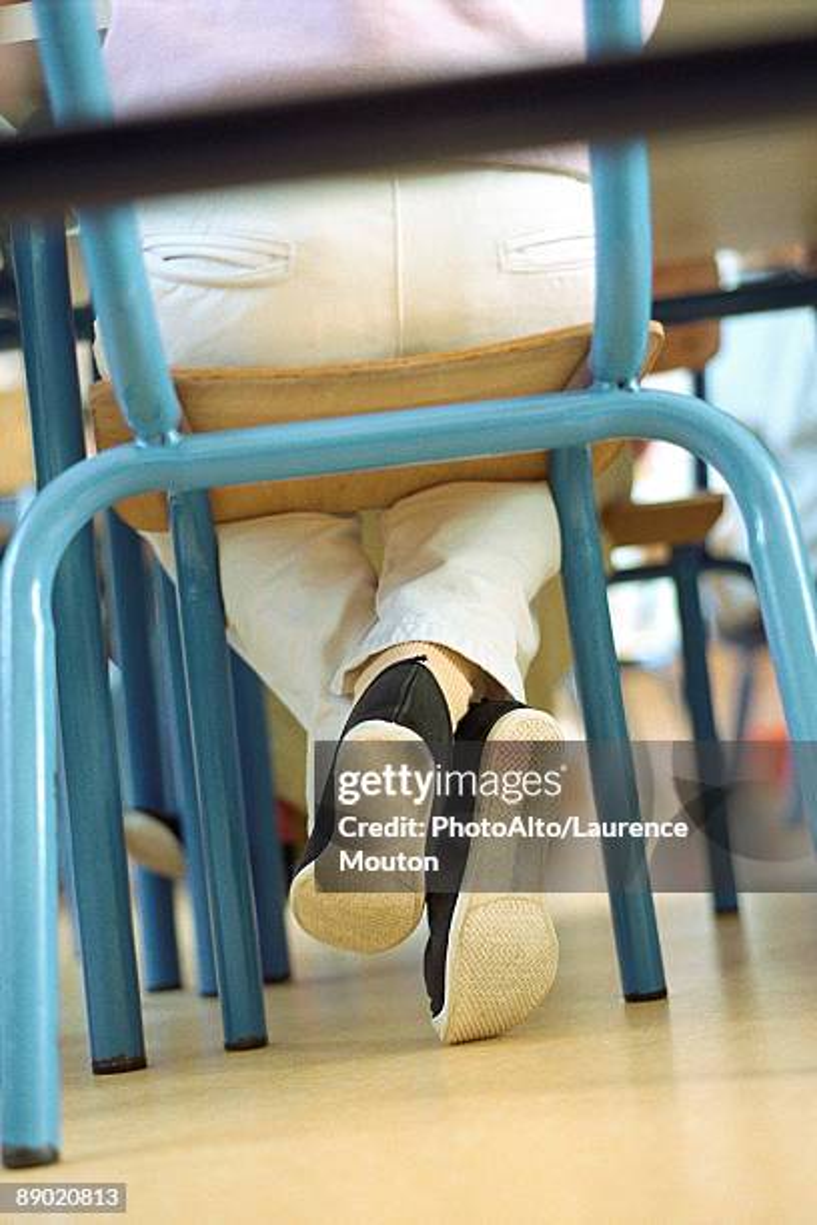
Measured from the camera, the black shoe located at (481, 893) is 5.2 ft away.
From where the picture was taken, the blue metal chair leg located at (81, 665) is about 5.8 ft away.
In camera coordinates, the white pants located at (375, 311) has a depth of 5.4 ft.
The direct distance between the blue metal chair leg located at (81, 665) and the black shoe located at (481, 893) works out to 1.1 ft.
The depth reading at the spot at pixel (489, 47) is 5.4 ft.
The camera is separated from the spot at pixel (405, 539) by 5.8 ft.
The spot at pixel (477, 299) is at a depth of 5.4 ft.
